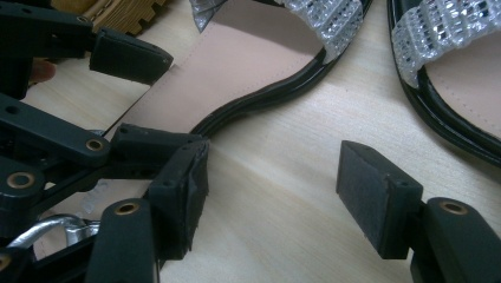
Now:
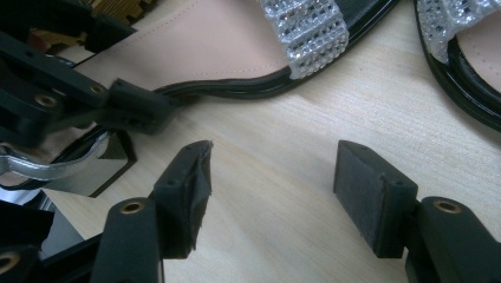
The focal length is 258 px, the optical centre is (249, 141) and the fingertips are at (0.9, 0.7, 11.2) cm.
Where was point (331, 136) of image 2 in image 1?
[319, 151]
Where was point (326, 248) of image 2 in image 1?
[317, 254]
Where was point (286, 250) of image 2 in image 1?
[280, 256]
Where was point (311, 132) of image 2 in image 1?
[302, 147]
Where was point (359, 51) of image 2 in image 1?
[345, 73]
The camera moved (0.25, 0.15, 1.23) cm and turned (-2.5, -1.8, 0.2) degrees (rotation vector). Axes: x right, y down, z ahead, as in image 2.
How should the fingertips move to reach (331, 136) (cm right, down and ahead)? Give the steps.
In image 1: (319, 151)
Lens distortion: small
Corrected for the turn = (319, 151) rotated by (2.5, 1.8, -0.2) degrees = (328, 140)
Shift in y = 140 - 136 = 4 px, too small to triangulate
Estimated depth ≈ 12.8 cm
Right of the camera = (x - centre x) × depth / focal length = (331 - 249) × 12.8 / 258 = 4.1 cm
Down from the camera = (y - centre y) × depth / focal length = (136 - 141) × 12.8 / 258 = -0.2 cm
From the fingertips = (right, down, depth) - fingertips = (4.1, -0.2, 12.8) - (0.9, 0.7, 11.2) = (3.2, -0.9, 1.6) cm
Would closing now pinch that exact spot? no
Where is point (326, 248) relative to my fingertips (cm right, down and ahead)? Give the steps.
In image 1: (317, 254)
Lens distortion: small
Corrected for the turn = (317, 254) rotated by (2.5, 1.8, -0.2) degrees = (325, 241)
Shift in y = 241 - 248 = -7 px, too small to triangulate
Estimated depth ≈ 11.8 cm
Right of the camera = (x - centre x) × depth / focal length = (326 - 249) × 11.8 / 258 = 3.5 cm
Down from the camera = (y - centre y) × depth / focal length = (248 - 141) × 11.8 / 258 = 4.9 cm
From the fingertips = (right, down, depth) - fingertips = (3.5, 4.9, 11.8) - (0.9, 0.7, 11.2) = (2.6, 4.2, 0.6) cm
Would closing now pinch that exact spot? no
